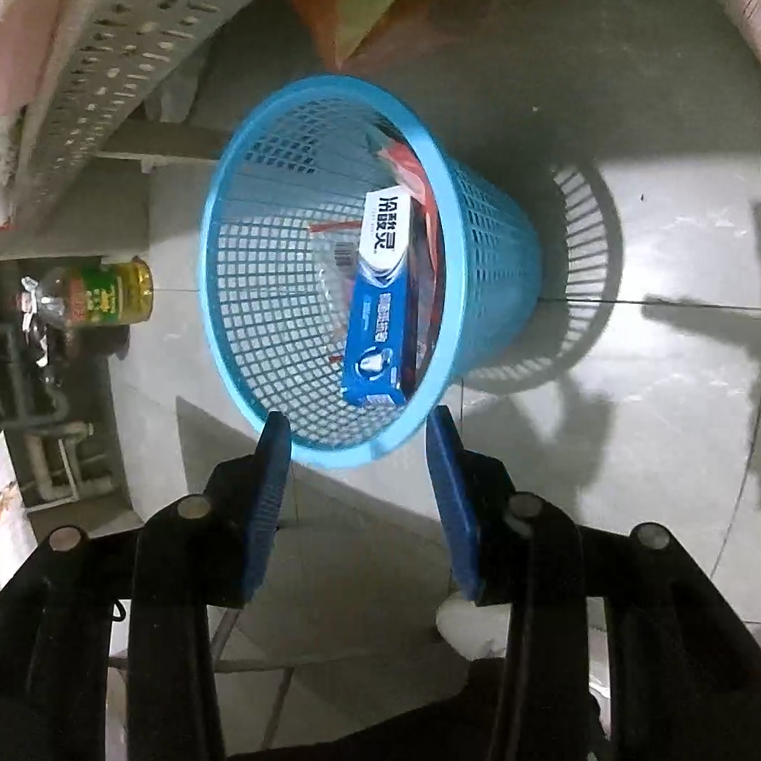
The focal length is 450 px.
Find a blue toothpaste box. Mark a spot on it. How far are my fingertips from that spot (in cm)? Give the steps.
Where the fingertips would meet: at (357, 438), depth ≈ 12.9 cm
Blue toothpaste box: at (381, 322), depth ≈ 31.9 cm
Ahead = object depth − fingertip depth = 31.9 − 12.9 = 19.0 cm
Right of the fingertips ≈ 1.9 cm
Down from the fingertips ≈ -3.2 cm
Straight-line distance = √(ahead² + right² + down²) = √(19.0² + 1.9² + (-3.2)²) = 19.4 cm
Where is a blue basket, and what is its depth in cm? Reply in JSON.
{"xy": [296, 165], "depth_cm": 36.0}
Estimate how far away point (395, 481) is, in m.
0.52
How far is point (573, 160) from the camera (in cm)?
33.5
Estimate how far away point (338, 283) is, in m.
0.42
